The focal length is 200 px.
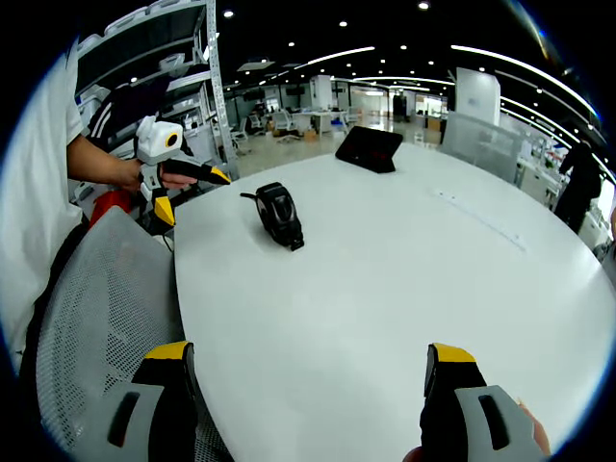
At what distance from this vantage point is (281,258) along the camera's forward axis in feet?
0.973

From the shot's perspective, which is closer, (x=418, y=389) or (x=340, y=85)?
(x=418, y=389)

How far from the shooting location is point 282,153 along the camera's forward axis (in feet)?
11.006

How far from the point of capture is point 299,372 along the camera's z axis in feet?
0.555

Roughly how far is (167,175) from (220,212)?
16.1 cm

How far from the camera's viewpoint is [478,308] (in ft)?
0.623

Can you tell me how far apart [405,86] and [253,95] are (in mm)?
4319

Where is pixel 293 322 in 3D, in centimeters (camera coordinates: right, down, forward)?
(-2.0, 8.7, 21.4)

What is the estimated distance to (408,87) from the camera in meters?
3.981

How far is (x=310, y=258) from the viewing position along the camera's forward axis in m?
0.291

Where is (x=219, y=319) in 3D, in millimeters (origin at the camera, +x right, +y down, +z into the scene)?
(-112, 91, 221)

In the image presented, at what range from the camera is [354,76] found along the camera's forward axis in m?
4.309

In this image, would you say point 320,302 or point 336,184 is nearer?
point 320,302

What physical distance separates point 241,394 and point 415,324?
19.8 centimetres

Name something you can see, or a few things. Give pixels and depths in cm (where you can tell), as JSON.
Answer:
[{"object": "grey mesh chair", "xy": [107, 308]}, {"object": "tape measure", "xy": [281, 215], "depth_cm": 29.7}]

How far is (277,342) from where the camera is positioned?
0.646 ft

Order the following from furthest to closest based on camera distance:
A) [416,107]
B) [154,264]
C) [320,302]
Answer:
[416,107], [154,264], [320,302]

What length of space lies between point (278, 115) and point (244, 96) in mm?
1296
